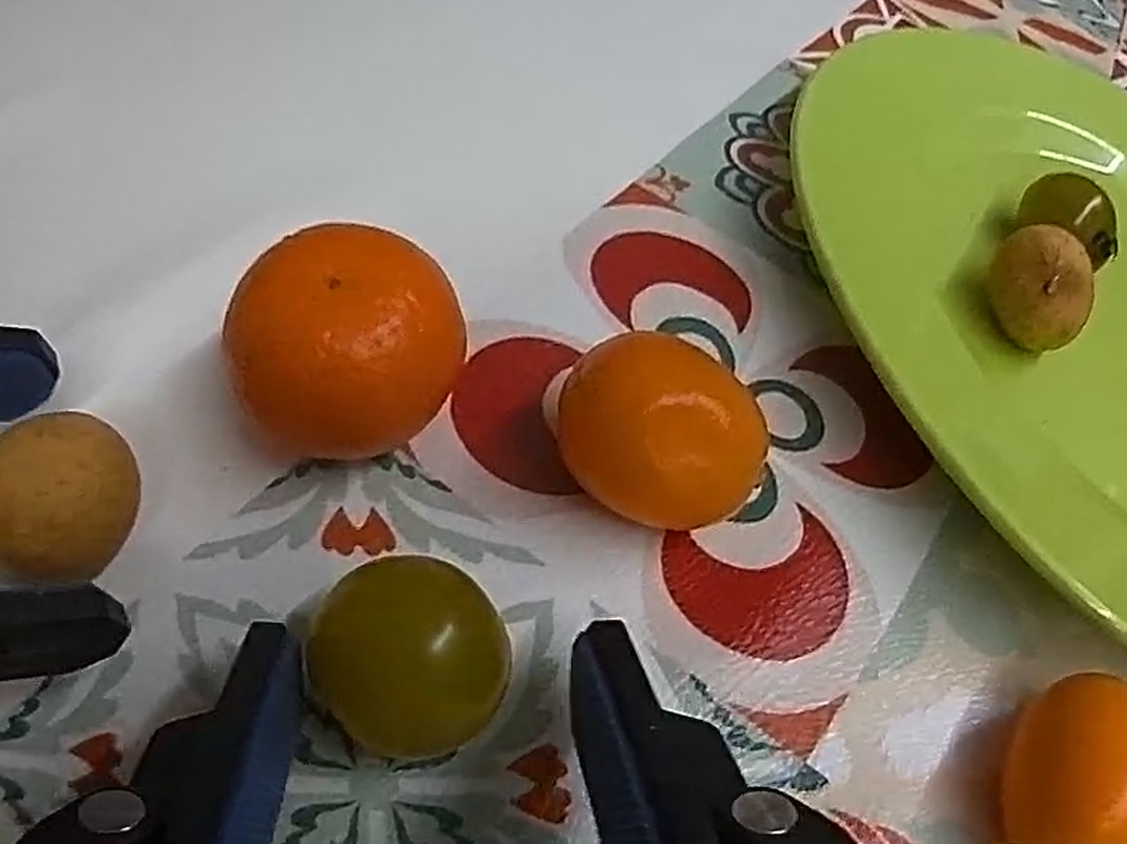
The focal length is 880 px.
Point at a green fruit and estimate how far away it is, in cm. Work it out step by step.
Pixel: (403, 647)
Opposite edges: (336, 583), (481, 728)
Apparent size = sqrt((481 - 336)^2 + (728 - 583)^2) = 205 px
Real size ≈ 2.8 cm
Depth = focal length * real size / apparent size = 880 * 2.8 / 205 = 12.0 cm
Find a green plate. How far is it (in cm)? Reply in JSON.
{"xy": [1084, 453], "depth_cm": 15.2}
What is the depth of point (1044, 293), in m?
0.153
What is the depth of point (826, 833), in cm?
7.3
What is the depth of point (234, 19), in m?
0.242
